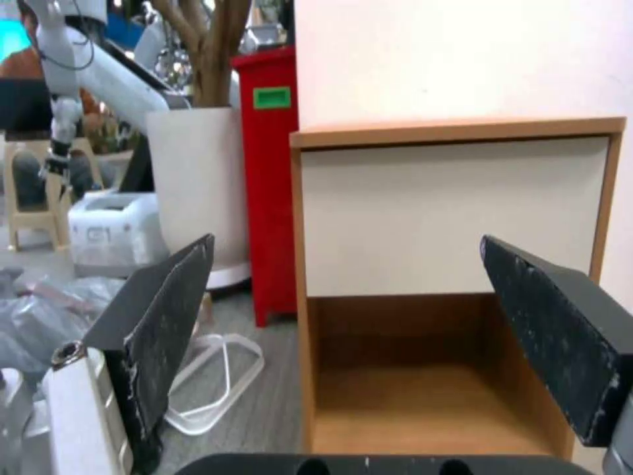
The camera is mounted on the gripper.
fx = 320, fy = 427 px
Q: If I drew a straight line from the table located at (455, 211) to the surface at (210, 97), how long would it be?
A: 907 mm
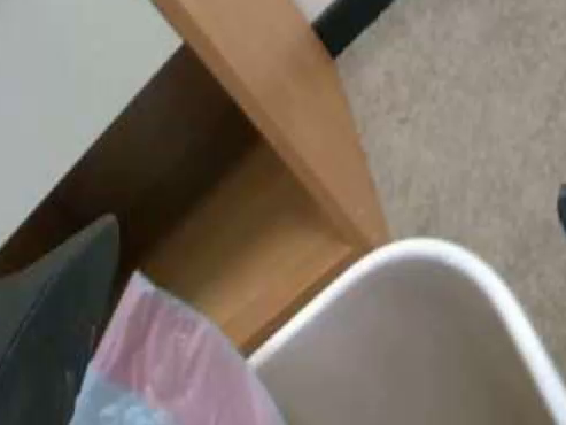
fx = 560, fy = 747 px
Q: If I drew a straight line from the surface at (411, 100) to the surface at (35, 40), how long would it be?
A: 424 mm
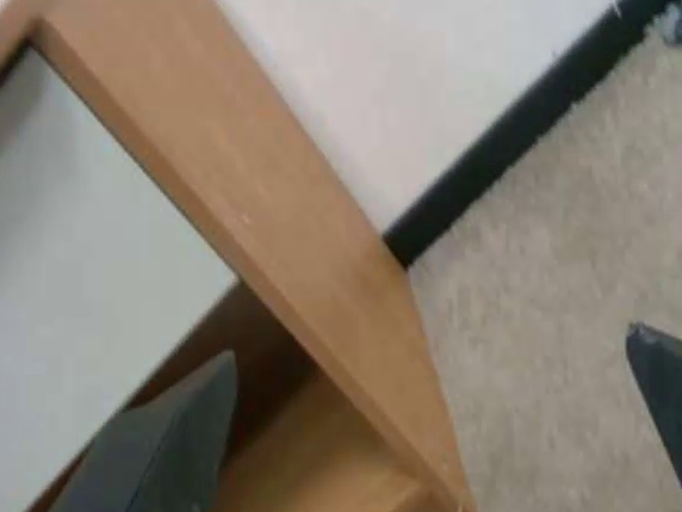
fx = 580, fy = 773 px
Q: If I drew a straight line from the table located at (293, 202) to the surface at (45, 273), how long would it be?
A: 212 mm
